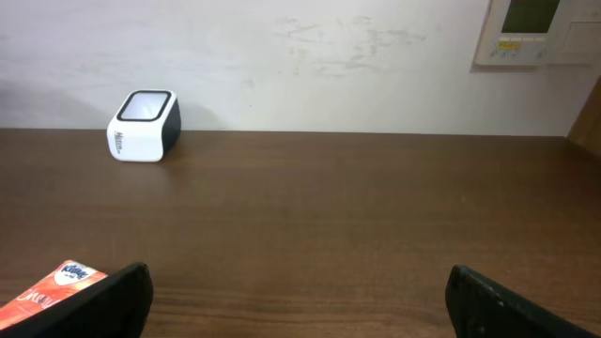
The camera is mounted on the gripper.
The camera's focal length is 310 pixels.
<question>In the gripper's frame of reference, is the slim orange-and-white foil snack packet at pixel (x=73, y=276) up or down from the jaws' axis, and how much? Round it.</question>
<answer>Go 13 cm down.</answer>
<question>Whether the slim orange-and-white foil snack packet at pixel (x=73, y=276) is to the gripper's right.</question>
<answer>no</answer>
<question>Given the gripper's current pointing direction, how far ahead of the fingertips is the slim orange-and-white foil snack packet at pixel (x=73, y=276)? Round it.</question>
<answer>13 cm or so.</answer>
